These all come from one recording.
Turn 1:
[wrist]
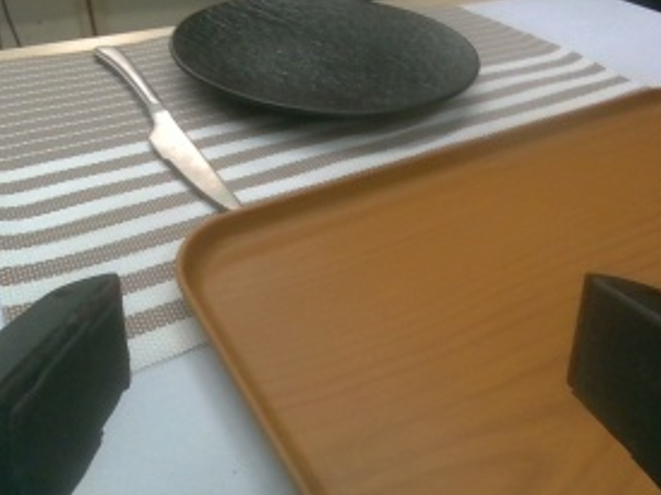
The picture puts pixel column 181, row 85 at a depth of thirty-four centimetres.
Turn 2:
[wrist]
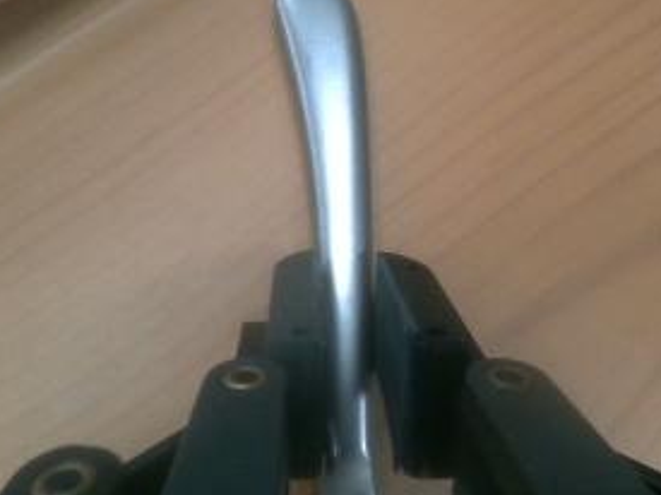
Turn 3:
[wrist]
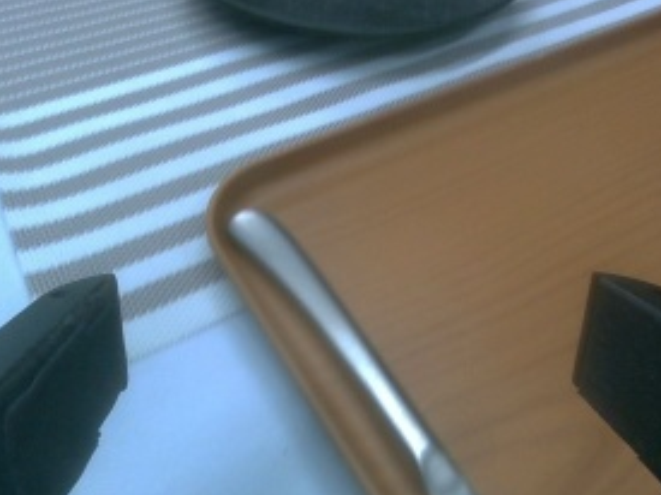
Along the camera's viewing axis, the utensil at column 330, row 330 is seventeen centimetres out.
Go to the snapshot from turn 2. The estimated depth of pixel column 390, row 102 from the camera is thirteen centimetres.
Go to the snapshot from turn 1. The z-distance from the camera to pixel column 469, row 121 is thirty-four centimetres.
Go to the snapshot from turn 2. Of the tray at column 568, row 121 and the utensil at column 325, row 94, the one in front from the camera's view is the utensil.
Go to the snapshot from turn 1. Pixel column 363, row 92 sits thirty-four centimetres from the camera.
